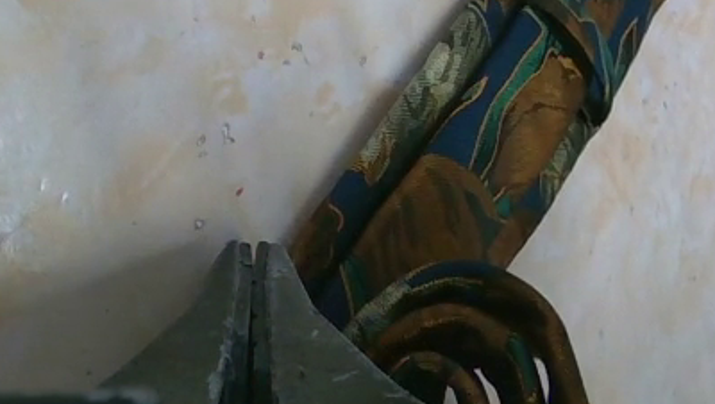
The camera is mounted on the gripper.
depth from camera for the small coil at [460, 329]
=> 16.3 centimetres
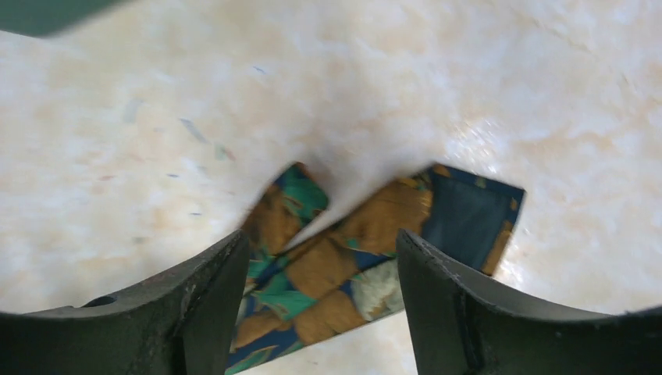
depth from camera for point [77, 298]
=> 29.2 centimetres
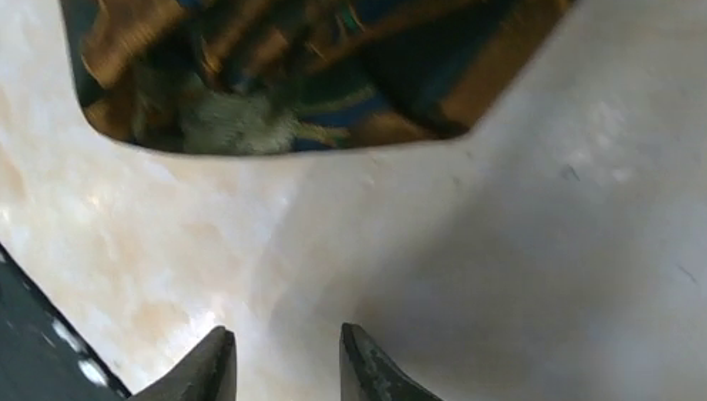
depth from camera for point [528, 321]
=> 12.9 centimetres
